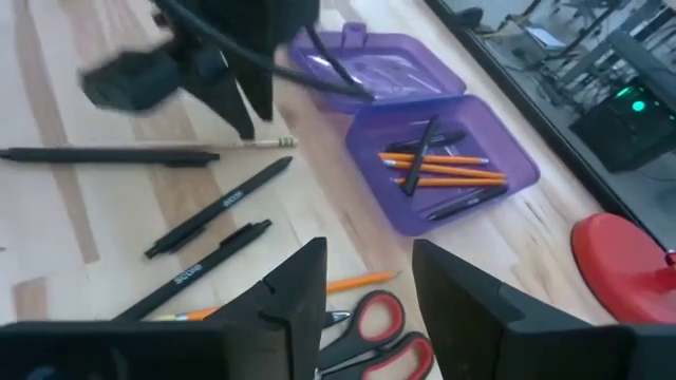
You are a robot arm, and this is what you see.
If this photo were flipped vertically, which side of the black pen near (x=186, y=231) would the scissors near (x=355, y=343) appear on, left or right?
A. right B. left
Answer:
A
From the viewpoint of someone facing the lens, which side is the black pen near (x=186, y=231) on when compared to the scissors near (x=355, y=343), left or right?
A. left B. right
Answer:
B
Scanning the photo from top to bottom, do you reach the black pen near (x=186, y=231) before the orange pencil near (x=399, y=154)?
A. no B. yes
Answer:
A
